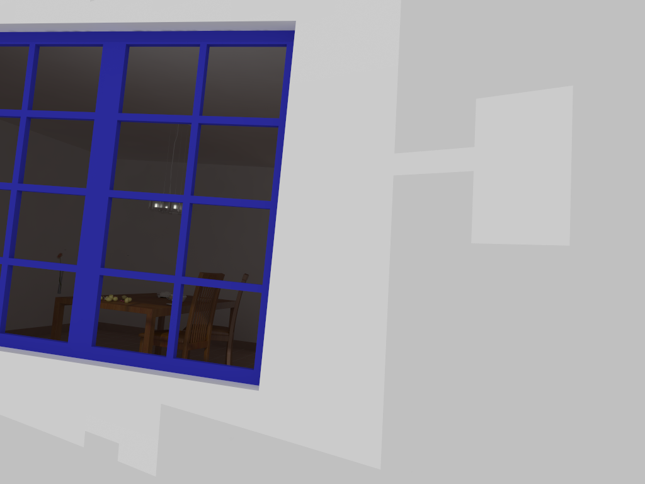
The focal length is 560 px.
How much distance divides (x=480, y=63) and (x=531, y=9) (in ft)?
0.82

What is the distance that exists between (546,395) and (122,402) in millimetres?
1598

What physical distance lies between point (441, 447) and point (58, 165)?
265 inches

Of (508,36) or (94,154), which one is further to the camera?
(94,154)

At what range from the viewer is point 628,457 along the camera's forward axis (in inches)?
71.3

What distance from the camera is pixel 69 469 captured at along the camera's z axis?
2.27 meters

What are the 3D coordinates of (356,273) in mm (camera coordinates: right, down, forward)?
(124, 115, 2054)

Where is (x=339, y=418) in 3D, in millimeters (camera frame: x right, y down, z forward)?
(63, 640, 2032)

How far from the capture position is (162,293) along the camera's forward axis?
5644 millimetres

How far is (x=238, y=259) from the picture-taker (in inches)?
303

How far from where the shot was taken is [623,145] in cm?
188

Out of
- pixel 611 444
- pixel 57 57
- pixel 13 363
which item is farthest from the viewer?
pixel 57 57

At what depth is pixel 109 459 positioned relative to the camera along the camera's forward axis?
223cm

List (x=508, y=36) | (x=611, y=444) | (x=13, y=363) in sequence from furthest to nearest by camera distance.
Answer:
(x=13, y=363) → (x=508, y=36) → (x=611, y=444)

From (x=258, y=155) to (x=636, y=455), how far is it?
5.71 metres

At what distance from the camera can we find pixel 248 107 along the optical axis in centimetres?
478

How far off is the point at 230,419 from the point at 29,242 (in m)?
5.76

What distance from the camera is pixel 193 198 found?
2317mm

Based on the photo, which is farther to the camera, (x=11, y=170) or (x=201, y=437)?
(x=11, y=170)

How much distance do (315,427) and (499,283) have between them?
0.84 metres

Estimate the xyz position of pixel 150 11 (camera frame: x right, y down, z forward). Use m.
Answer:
(-0.71, -0.96, 2.32)

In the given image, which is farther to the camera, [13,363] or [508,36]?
[13,363]

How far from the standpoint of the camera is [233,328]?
5434mm
